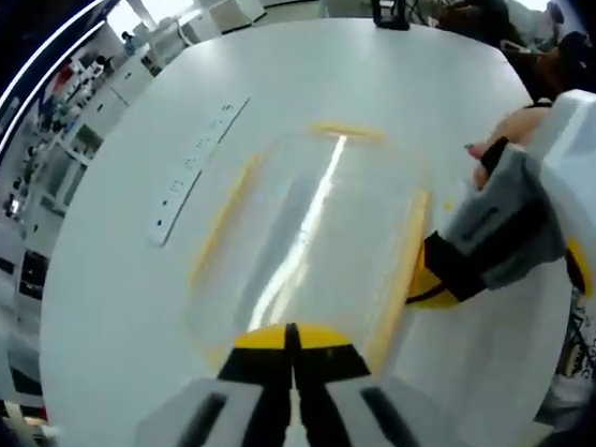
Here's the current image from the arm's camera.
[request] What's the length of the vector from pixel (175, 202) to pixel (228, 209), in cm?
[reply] ~10.2 centimetres
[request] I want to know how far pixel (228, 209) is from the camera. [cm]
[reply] ~26.5 centimetres
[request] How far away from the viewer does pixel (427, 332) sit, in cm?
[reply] ~16.3 centimetres
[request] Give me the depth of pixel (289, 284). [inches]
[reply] ~8.4 inches
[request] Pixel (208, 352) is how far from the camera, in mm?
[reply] ~202 millimetres
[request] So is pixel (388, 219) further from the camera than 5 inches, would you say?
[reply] yes
